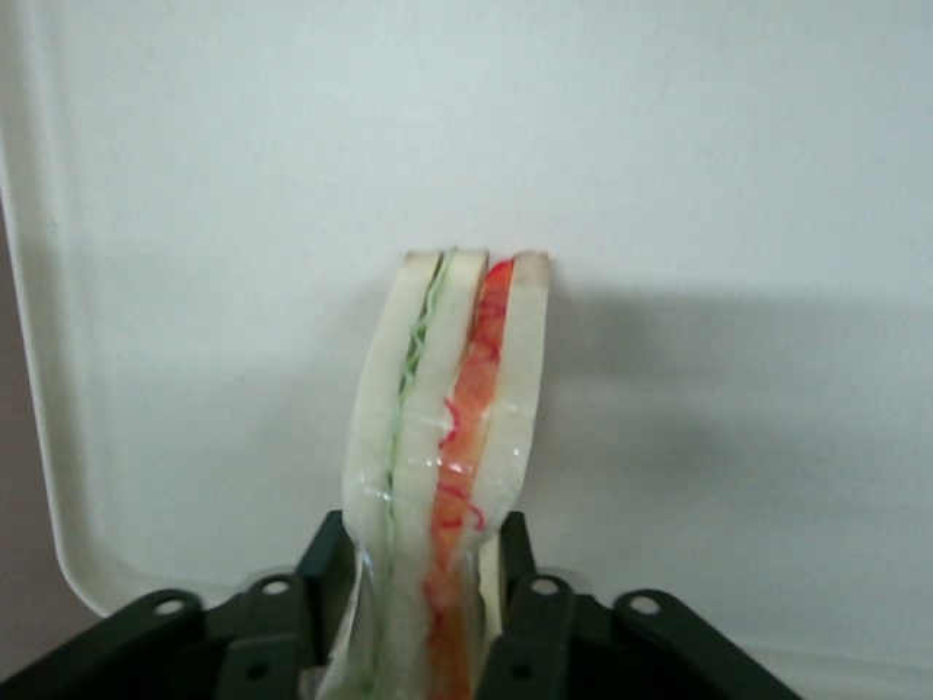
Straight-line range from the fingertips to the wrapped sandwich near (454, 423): 40mm.
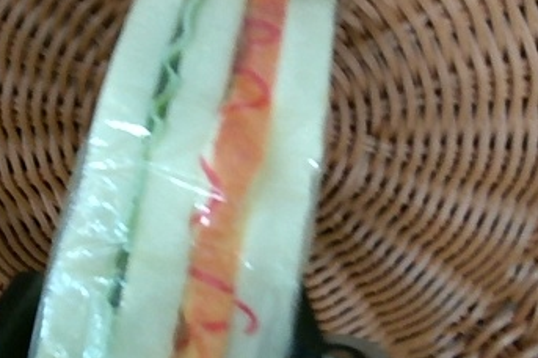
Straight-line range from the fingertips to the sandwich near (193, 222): 49mm.
